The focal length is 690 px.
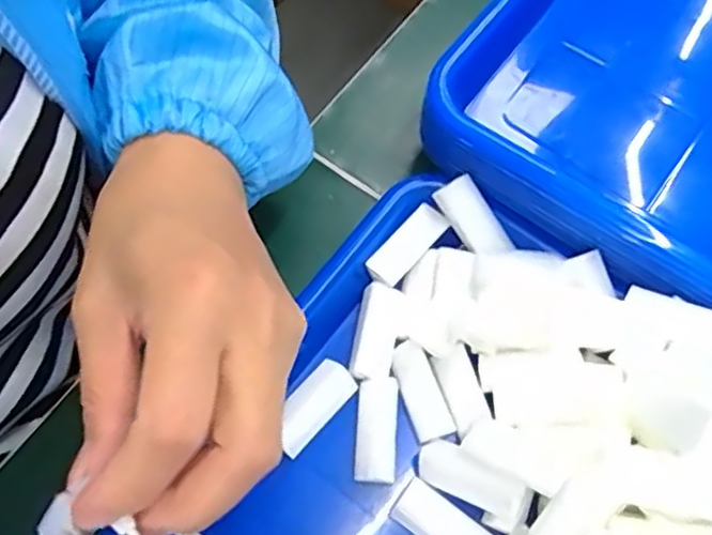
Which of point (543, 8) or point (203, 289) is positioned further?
point (543, 8)

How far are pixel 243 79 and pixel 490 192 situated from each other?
0.13 metres

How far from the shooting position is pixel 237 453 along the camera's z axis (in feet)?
0.68

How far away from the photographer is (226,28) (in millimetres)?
270

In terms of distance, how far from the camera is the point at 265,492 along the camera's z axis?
0.31m

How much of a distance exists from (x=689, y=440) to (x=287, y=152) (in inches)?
7.78

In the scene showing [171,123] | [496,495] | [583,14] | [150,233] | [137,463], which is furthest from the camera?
[583,14]

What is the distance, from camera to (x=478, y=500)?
29.4 centimetres

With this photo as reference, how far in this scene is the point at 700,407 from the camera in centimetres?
27.5

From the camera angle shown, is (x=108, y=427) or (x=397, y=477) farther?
(x=397, y=477)

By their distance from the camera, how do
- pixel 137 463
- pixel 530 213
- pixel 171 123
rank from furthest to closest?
pixel 530 213 > pixel 171 123 > pixel 137 463

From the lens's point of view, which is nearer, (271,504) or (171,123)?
(171,123)

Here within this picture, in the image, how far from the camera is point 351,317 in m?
0.34

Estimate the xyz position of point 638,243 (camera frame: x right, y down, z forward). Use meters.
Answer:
(0.125, -0.011, 0.305)

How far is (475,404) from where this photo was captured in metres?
0.31

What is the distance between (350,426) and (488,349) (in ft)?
0.24

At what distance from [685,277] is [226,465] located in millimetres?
212

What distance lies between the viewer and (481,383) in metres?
0.32

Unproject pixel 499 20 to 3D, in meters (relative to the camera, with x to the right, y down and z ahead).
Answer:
(0.121, -0.207, 0.578)

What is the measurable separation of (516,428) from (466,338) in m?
0.05

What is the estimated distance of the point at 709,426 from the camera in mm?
270

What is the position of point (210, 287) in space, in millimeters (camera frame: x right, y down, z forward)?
(-43, 6, 204)

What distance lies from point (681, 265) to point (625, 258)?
0.079 ft
